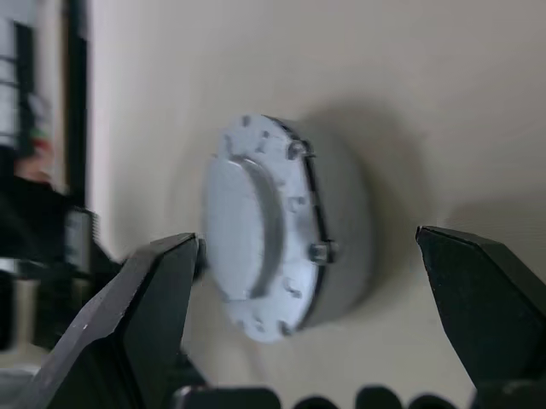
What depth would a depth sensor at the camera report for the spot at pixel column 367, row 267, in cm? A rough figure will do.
12 cm

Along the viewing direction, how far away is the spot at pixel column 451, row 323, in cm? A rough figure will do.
8 cm

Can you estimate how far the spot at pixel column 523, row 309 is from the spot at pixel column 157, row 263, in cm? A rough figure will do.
7 cm

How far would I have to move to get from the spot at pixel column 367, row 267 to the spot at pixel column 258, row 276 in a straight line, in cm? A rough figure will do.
4 cm

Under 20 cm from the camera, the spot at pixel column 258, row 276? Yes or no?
yes

